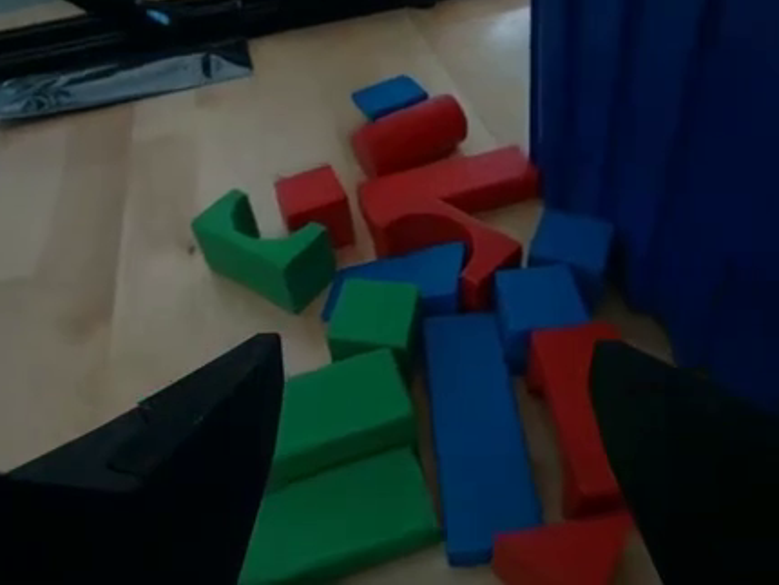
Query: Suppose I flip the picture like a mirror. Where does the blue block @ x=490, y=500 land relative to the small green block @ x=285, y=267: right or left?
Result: Left
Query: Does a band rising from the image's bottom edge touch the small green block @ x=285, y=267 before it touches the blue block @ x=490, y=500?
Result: No
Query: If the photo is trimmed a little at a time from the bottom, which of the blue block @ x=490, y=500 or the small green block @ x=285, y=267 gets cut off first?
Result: The blue block
